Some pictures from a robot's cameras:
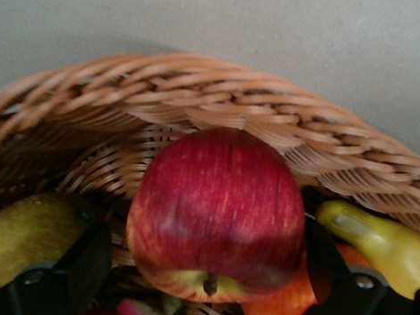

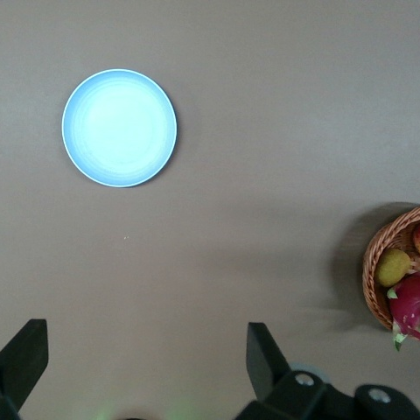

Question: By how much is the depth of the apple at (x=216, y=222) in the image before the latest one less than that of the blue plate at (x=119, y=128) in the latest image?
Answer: 48.0 centimetres

